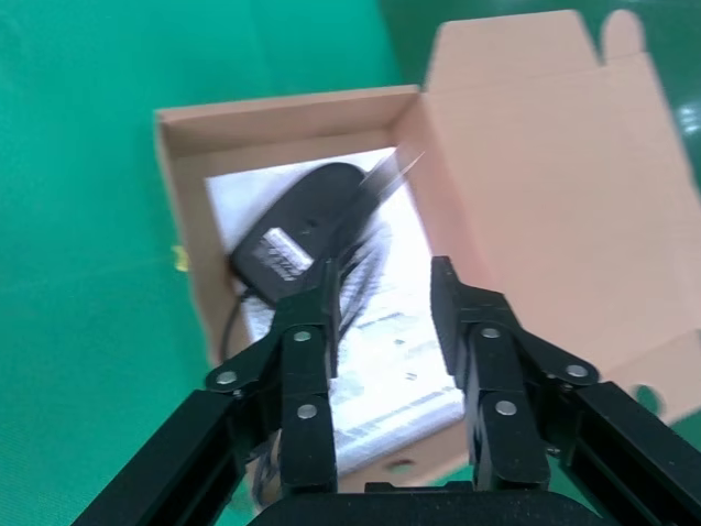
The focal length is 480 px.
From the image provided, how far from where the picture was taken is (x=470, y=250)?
0.321 meters

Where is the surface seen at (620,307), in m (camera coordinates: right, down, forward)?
(0.201, 0.033, 0.351)

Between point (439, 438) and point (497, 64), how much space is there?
0.272 m

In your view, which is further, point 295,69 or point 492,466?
point 295,69

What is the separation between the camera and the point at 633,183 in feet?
1.272

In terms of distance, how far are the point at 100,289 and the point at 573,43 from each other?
40.3 cm

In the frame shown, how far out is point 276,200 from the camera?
0.996 ft

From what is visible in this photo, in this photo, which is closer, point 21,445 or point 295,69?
point 21,445

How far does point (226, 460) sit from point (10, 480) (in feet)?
0.755

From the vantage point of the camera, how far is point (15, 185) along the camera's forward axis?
277 mm

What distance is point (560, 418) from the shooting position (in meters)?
0.092

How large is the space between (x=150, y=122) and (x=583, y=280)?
31.9 cm

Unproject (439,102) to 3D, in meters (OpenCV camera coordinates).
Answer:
(0.061, -0.110, 0.328)

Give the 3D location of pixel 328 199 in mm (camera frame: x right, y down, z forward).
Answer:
(-14, -41, 317)

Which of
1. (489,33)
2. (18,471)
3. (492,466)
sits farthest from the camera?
(489,33)

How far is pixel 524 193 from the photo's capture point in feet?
1.117

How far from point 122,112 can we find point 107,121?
1.1 cm

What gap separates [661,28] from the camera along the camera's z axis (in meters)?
0.474

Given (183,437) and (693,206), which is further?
(693,206)

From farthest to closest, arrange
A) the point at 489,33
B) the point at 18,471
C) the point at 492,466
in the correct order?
the point at 489,33 > the point at 18,471 > the point at 492,466

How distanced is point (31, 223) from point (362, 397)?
0.223m

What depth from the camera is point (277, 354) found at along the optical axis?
0.105 meters

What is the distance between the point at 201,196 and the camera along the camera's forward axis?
0.305m
